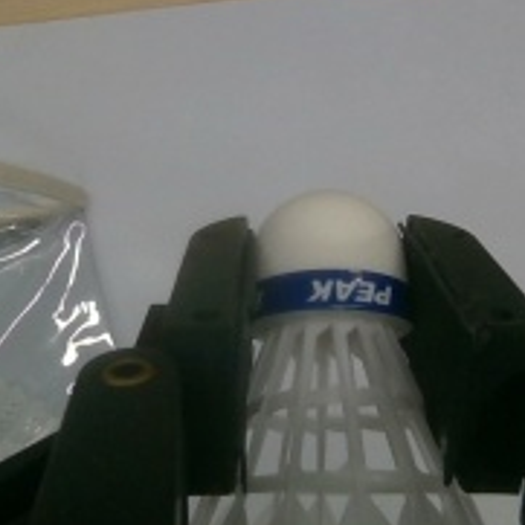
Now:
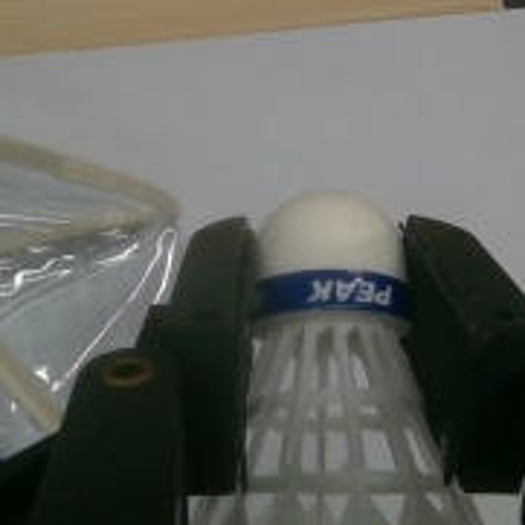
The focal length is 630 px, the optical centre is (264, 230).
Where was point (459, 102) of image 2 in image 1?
[394, 76]
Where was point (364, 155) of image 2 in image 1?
[291, 134]
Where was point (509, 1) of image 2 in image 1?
out of view
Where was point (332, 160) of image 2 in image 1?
[256, 141]
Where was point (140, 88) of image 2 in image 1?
[43, 69]
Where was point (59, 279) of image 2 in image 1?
out of view
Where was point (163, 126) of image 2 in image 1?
[70, 109]
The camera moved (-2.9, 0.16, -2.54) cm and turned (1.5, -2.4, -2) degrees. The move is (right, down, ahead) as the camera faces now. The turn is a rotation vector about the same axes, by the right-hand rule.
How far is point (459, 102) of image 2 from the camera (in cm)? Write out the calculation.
Same point in image 1: (394, 76)
Lens distortion: small
Corrected for the turn = (394, 76) rotated by (-1.5, 2.4, 2) degrees = (426, 97)
Disparity in x = 426 - 459 = -33 px
Pixels from centre = 426 - 264 = 162 px
Depth = (focal length × move right - pixels from centre × move ahead) / disparity = (630 × (-2.9) - 162 × (-2.54)) / (-33) = (-1827 - (-411.48)) / (-33) = -1415.52 / (-33) = 42.9 cm
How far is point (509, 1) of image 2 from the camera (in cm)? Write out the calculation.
Same point in image 1: out of view, so can't triangulate
Depth by eye ≈ 50.0 cm
